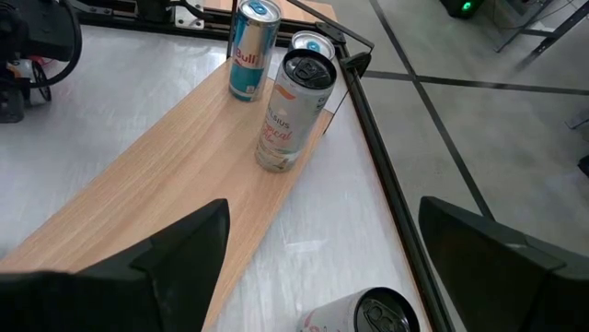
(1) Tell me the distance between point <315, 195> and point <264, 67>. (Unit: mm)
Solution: ~200 millimeters
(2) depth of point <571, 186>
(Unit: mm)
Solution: ~2165 millimeters
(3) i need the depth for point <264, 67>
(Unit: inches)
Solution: ~16 inches
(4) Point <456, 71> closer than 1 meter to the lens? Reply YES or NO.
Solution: NO
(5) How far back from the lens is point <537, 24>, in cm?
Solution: ~333 centimeters
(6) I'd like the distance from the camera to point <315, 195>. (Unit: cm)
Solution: ~46 centimeters
